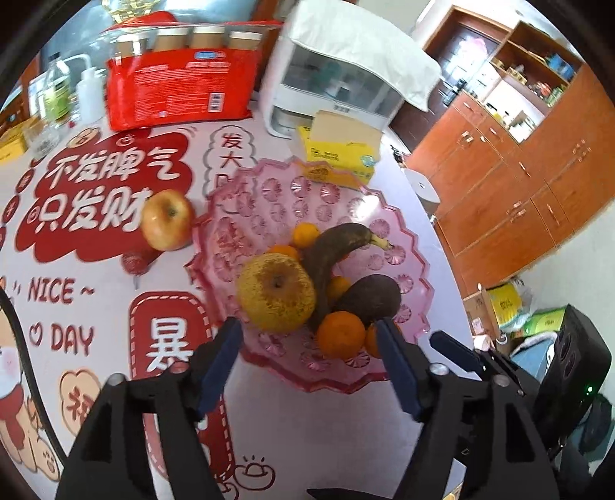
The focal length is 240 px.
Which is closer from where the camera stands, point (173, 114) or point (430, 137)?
point (173, 114)

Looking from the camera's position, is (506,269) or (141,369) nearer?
(141,369)

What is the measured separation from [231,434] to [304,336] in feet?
0.421

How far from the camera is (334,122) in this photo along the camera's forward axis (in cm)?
35.3

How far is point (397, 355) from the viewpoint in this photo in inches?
3.52

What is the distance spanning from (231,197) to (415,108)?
10.137ft

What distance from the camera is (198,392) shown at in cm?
6.6

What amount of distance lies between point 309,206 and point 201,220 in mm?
159

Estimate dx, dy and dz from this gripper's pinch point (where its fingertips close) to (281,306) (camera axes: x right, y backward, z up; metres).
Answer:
(-0.019, -0.050, 0.000)

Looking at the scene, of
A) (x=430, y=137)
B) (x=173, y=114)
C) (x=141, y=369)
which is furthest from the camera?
(x=430, y=137)

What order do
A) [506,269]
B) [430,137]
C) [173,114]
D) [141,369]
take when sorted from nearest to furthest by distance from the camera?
[141,369] < [173,114] < [506,269] < [430,137]

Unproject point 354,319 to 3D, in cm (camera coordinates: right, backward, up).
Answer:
(4.4, -20.8, -5.3)

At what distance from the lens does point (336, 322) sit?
0.205 metres

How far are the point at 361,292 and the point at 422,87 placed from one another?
40.5cm

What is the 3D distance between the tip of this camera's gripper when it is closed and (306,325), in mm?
109

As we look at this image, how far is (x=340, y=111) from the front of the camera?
0.357 metres

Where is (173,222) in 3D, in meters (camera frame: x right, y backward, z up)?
(-0.135, -0.213, 0.040)

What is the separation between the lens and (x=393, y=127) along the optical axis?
8.781 feet

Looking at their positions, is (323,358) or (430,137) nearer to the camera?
(323,358)

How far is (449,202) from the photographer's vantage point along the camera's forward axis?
1.596 metres

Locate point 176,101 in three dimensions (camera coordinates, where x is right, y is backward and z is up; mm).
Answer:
(-229, -300, 281)

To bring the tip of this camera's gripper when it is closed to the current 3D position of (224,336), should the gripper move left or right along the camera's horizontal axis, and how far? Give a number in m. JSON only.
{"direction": "left", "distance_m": 0.035}

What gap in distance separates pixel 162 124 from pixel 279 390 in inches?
18.43

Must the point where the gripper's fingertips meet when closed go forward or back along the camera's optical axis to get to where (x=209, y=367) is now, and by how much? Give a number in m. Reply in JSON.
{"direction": "back", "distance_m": 0.055}

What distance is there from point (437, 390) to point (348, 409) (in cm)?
20.7

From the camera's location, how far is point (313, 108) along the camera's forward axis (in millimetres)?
347

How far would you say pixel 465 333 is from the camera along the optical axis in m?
0.357
